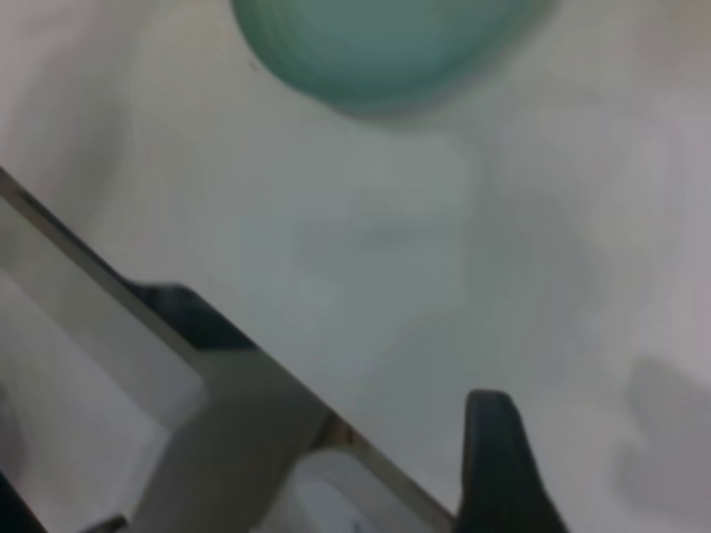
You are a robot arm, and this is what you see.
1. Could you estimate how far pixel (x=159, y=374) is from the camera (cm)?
Estimated at 93.6 centimetres.
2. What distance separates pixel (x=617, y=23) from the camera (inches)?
That's 12.0 inches.
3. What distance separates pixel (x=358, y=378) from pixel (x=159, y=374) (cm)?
I get 64.4 centimetres.
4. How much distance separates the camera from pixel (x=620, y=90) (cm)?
30.2 centimetres from the camera.
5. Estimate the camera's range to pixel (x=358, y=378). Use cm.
Around 35.5 centimetres.
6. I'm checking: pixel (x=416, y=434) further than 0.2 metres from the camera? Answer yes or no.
Yes.
